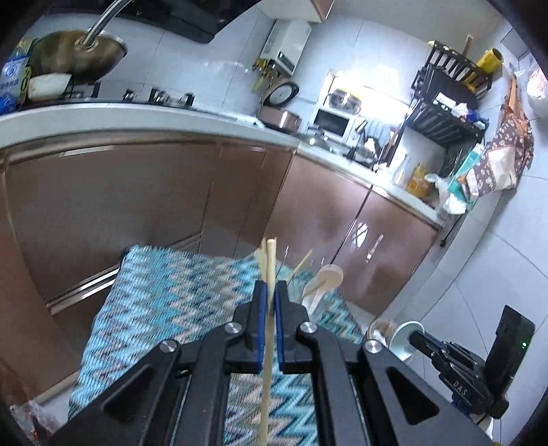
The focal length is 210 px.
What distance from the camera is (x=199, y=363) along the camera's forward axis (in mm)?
58

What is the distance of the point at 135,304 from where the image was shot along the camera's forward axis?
1.109 feet

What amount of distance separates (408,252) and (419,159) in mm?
788

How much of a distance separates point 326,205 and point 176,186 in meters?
0.809

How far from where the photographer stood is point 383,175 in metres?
1.389

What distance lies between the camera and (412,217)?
90.4 centimetres

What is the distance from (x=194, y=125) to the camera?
43.6cm

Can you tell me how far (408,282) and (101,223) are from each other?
1.343 meters

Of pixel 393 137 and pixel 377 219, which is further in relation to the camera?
pixel 393 137

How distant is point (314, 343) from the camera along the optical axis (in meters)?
0.068

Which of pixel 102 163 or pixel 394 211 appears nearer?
pixel 102 163

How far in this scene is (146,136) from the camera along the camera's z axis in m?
0.344

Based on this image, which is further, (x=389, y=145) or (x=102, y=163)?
(x=389, y=145)

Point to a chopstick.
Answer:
[268, 343]

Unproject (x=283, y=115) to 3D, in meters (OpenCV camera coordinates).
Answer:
(0.084, -0.816, 1.327)

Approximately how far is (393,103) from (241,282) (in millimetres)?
1711

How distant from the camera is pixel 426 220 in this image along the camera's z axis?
871 millimetres

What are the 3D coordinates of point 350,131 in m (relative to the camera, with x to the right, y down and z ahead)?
(0.591, -0.739, 1.355)
